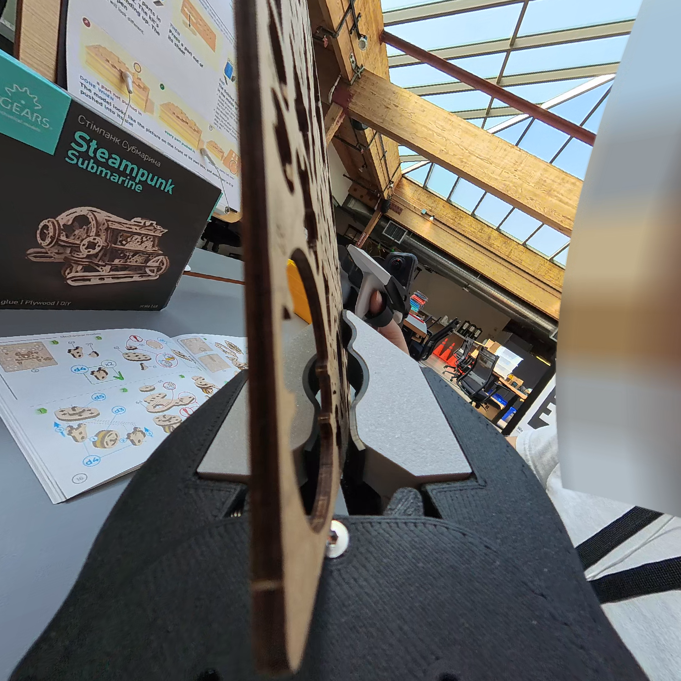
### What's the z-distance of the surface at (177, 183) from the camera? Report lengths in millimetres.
~281 mm

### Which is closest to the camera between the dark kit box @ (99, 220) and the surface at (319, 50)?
the dark kit box @ (99, 220)

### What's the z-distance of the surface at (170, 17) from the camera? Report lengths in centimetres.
~36.1 cm

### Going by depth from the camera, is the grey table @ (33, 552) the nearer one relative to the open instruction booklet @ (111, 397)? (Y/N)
Y

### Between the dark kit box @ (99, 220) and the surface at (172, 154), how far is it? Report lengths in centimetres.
~23.6 cm

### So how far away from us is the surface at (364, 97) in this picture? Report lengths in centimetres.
~434.8 cm

